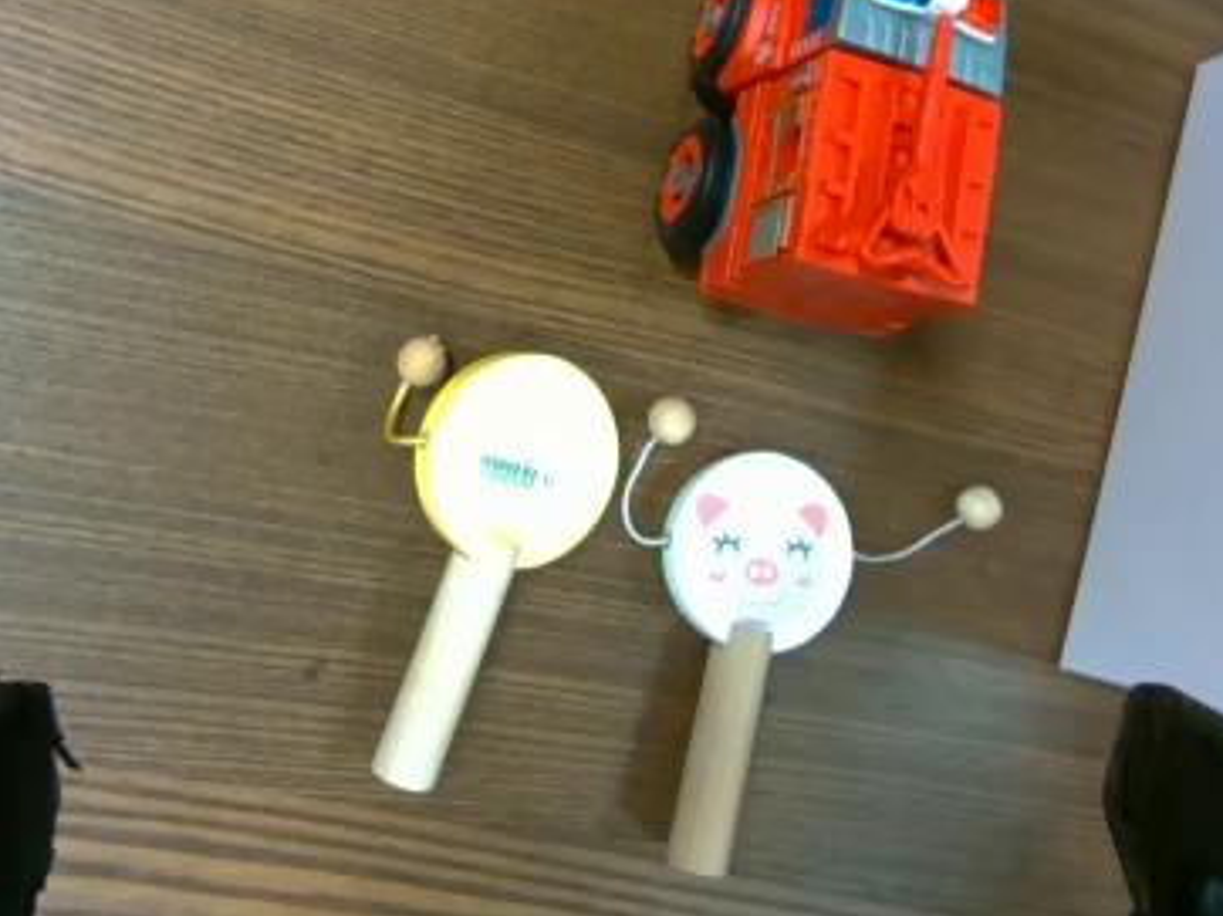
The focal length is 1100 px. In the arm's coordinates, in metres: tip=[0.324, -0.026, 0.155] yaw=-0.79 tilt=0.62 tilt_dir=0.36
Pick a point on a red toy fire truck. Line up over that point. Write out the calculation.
Red toy fire truck: at (826, 197)
Spot straight below the gripper: (382, 564)
Offset right in the picture ≈ 0.081 m
Offset up in the picture ≈ 0.079 m
Picture right, in the arm's axes = (cos(yaw), sin(yaw)) = (cos(-0.79), sin(-0.79)) = (0.704, -0.710)
Picture up, in the arm's axes = (-sin(yaw), cos(yaw)) = (0.710, 0.704)
Move = offset right * picture right + offset up * picture up = 0.081 * (0.704, -0.710) + 0.079 * (0.710, 0.704) = (0.113, -0.002) m
New position = tip + move = (0.324, -0.026) + (0.113, -0.002) = (0.437, -0.028) m
Distance to move = sqrt(0.113^2 + (-0.002)^2) = 0.113 m
Lined up before moving (within 0.02 m)? 0.113 >= 0.02, so no
